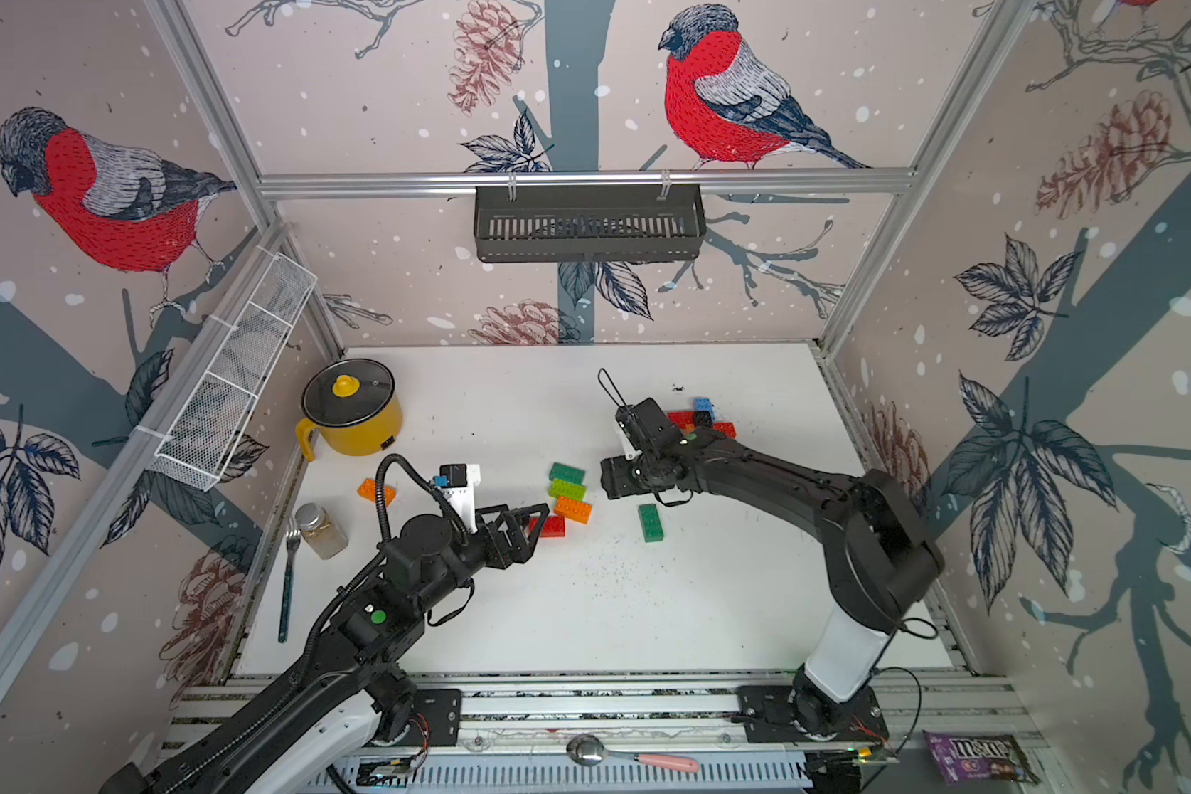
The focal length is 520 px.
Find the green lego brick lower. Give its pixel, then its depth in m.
(650, 521), 0.933 m
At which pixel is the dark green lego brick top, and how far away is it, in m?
(557, 470), 1.002 m
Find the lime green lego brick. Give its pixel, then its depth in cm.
(567, 490), 96.8 cm
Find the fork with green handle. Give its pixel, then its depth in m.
(292, 538), 0.927 m
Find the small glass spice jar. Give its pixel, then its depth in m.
(321, 531), 0.852 m
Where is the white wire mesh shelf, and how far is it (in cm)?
(203, 425), 81.4 cm
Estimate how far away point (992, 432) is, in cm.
77.2
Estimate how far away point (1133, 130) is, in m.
0.564
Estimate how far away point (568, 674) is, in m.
0.812
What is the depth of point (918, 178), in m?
0.920
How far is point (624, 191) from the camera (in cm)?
91.9
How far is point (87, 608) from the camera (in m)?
0.627
